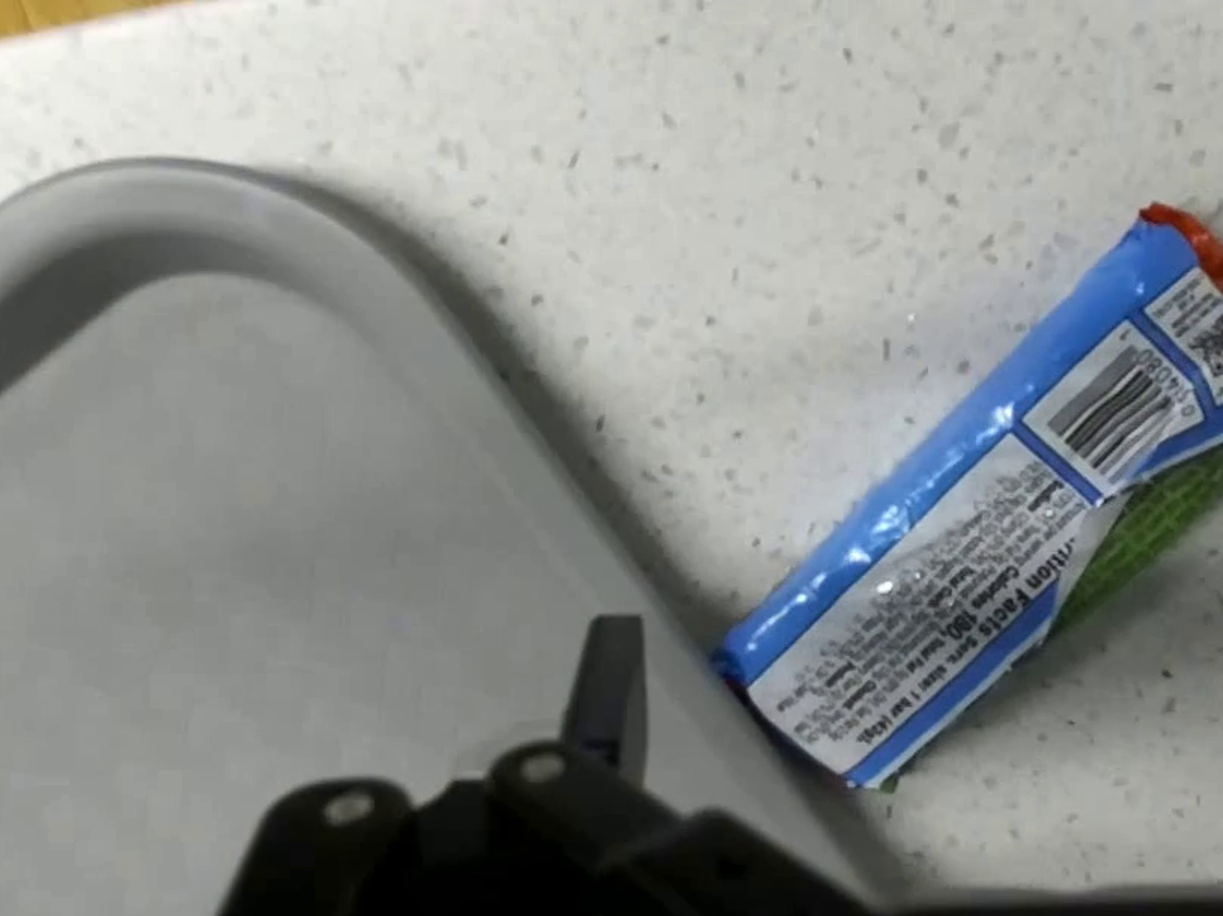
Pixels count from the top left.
- How much distance separates the camera from the grey tray?
- Around 22.3 cm.
- Camera distance of the white barcode label at (1121,403)?
- Roughly 18.6 cm.
- 5 cm wide hole, the white barcode label at (1121,403) pass or not
Return a boolean.
- True
